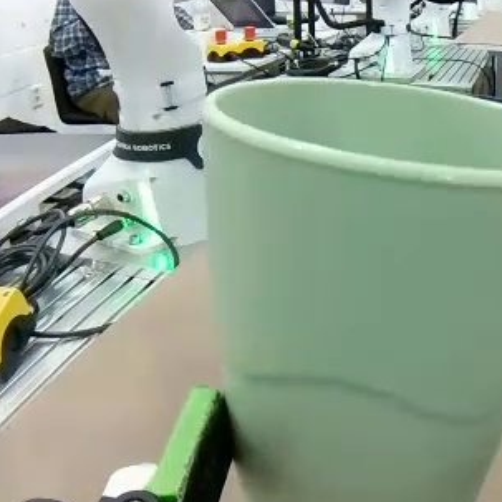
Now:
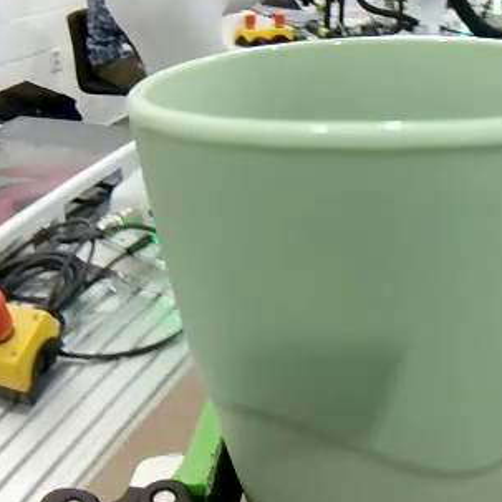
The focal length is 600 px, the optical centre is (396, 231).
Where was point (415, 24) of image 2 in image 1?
[381, 25]
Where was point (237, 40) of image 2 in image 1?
[210, 55]
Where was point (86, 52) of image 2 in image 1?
[65, 83]
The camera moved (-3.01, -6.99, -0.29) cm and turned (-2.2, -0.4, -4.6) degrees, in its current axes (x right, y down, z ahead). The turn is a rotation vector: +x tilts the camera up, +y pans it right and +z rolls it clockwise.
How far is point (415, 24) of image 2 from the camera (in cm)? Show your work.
Same point in image 1: (381, 25)
Lens distortion: too large to triangulate
Depth ≈ 164.4 cm
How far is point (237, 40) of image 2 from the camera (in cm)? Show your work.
Same point in image 1: (210, 55)
Lens distortion: too large to triangulate
Depth ≈ 170.2 cm
